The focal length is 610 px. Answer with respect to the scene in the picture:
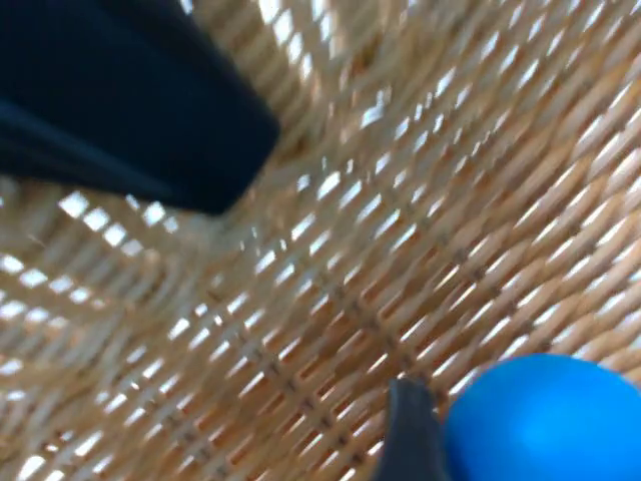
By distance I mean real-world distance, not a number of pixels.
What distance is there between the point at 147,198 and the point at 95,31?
3.2 cm

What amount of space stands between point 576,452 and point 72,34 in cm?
10.2

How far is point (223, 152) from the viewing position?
11.0 centimetres

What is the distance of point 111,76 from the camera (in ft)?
0.284

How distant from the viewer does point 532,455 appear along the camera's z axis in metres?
0.108

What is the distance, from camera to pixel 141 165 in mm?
98

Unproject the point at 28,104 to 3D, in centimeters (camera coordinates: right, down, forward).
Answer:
(-3.8, -2.0, 8.1)

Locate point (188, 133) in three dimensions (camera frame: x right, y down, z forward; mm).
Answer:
(-21, -20, 101)

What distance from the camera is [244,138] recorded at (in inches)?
4.44

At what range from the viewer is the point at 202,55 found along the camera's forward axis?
0.095 metres

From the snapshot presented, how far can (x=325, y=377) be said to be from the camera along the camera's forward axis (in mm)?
141

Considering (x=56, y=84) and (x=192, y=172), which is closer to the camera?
(x=56, y=84)

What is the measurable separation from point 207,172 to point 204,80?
0.059 feet

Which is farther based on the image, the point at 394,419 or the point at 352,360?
the point at 352,360

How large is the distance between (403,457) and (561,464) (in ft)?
0.115

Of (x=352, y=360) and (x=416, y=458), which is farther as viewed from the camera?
(x=352, y=360)

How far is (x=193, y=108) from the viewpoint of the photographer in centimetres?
9.8

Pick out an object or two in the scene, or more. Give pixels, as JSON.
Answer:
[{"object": "weave", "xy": [331, 252]}, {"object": "blue ball", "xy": [546, 422]}]
